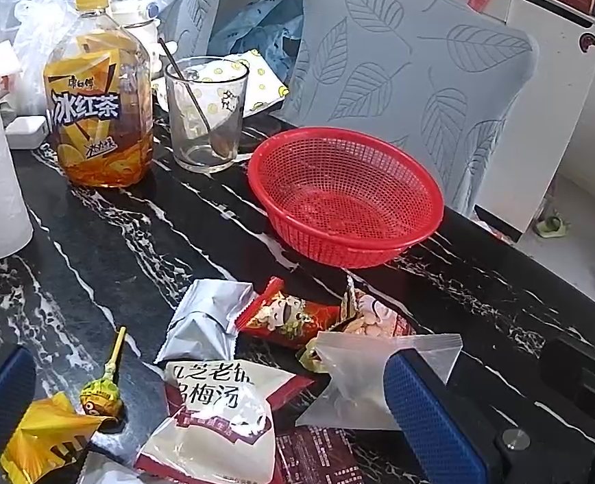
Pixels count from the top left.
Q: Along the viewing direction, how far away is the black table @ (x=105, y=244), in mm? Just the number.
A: 340
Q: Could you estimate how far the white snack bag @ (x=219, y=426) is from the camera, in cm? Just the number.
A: 19.2
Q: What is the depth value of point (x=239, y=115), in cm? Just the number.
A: 41.2
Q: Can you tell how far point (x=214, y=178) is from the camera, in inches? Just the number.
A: 17.3
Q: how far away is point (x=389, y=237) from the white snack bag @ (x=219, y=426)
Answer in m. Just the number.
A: 0.264
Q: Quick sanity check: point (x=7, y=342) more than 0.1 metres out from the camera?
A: Yes.
